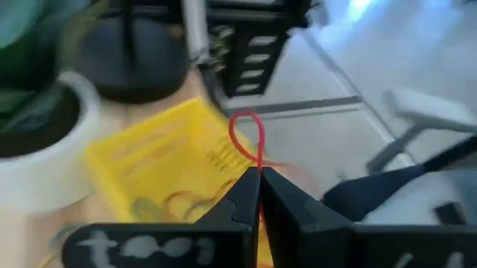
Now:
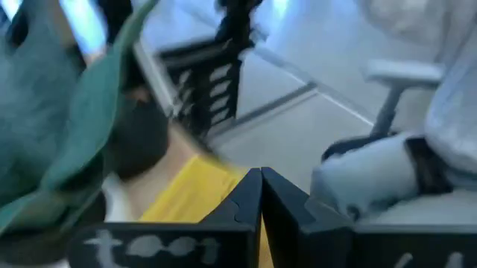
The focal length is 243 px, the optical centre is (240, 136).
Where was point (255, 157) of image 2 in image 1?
[271, 147]
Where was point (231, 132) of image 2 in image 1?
[257, 115]
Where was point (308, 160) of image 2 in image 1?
[325, 169]
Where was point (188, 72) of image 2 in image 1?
[230, 30]
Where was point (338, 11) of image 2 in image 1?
[414, 34]
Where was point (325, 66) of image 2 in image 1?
[376, 85]
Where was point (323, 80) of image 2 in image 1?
[368, 99]
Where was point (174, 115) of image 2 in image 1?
[199, 62]
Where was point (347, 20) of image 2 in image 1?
[420, 46]
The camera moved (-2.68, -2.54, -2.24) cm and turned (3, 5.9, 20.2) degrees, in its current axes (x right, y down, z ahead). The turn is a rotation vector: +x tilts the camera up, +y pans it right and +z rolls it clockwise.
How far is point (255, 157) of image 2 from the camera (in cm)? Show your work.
Match in image 1: (271, 147)
Lens distortion: small
With the camera's turn undone = (271, 147) rotated by (-3, -5.9, -20.2) degrees = (250, 152)
Disparity in x = 250 - 255 = -5 px, too small to triangulate
Estimated depth: about 137.8 cm
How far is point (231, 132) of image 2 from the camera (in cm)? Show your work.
Match in image 1: (257, 115)
Lens distortion: small
With the camera's turn undone = (257, 115) rotated by (-3, -5.9, -20.2) degrees = (226, 127)
Disparity in x = 226 - 231 = -5 px, too small to triangulate
Estimated depth: about 152.0 cm
